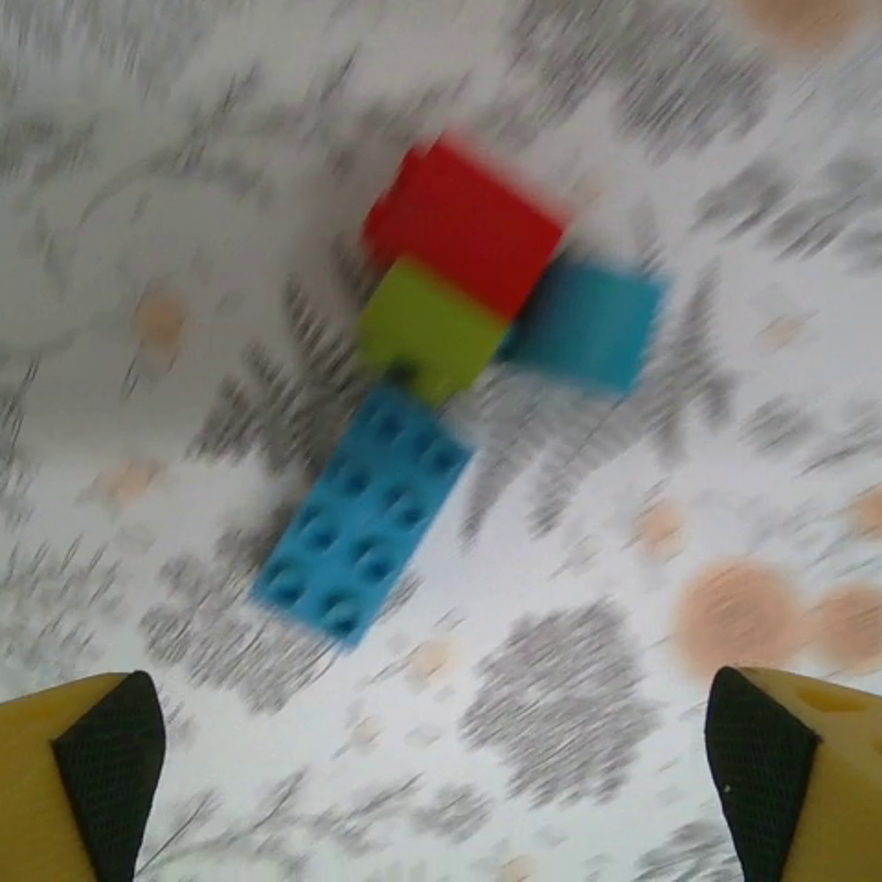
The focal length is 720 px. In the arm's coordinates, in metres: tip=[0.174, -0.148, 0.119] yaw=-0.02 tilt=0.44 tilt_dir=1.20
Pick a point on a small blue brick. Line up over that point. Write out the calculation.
Small blue brick: at (333, 568)
Where the gripper would land: (374, 564)
Offset right in the picture ≈ -0.010 m
Offset up in the picture ≈ 0.000 m
Picture right, in the arm's axes = (cos(yaw), sin(yaw)) = (cos(-0.02), sin(-0.02)) = (1.000, -0.020)
Picture up, in the arm's axes = (-sin(yaw), cos(yaw)) = (0.020, 1.000)
Move = offset right × picture right + offset up × picture up = -0.010 × (1.000, -0.020) + 0.000 × (0.020, 1.000) = (-0.010, 0.000) m
New position = tip + move = (0.174, -0.148) + (-0.010, 0.000) = (0.164, -0.148) m
Distance to move = √((-0.010)² + 0.000²) = 0.010 m
Lined up before the move (within 0.02 m)? 0.010 < 0.02, so yes
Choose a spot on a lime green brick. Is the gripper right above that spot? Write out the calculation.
Lime green brick: at (423, 326)
Where the gripper would land: (374, 564)
Offset right in the picture ≈ 0.012 m
Offset up in the picture ≈ 0.059 m
Picture right, in the arm's axes = (cos(yaw), sin(yaw)) = (cos(-0.02), sin(-0.02)) = (1.000, -0.020)
Picture up, in the arm's axes = (-sin(yaw), cos(yaw)) = (0.020, 1.000)
Move = offset right × picture right + offset up × picture up = 0.012 × (1.000, -0.020) + 0.059 × (0.020, 1.000) = (0.013, 0.059) m
New position = tip + move = (0.174, -0.148) + (0.013, 0.059) = (0.187, -0.089) m
Distance to move = √(0.013² + 0.059²) = 0.060 m
Lined up (within 0.02 m)? 0.060 ≥ 0.02, so no
